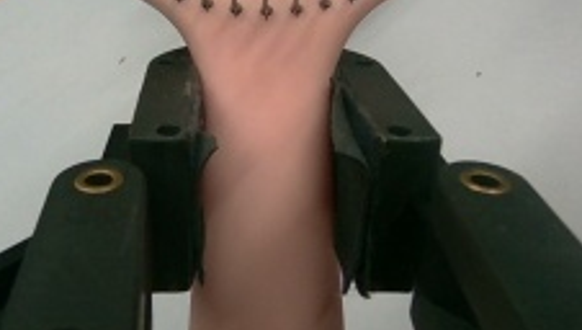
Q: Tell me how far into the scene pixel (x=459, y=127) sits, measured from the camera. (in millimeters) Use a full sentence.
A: The range from the camera to pixel (x=459, y=127) is 234 mm.
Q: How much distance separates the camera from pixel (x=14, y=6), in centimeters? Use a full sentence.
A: The camera is separated from pixel (x=14, y=6) by 35.9 cm.
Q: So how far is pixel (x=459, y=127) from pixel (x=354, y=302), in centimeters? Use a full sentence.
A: From pixel (x=459, y=127) to pixel (x=354, y=302) it is 8.6 cm.
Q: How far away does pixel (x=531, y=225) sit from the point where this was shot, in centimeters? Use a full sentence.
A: Measured from the camera, pixel (x=531, y=225) is 6.6 cm away.
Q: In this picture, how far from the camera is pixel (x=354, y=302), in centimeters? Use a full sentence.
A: In this image, the depth of pixel (x=354, y=302) is roughly 19.6 cm.
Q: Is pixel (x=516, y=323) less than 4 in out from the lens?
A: Yep.
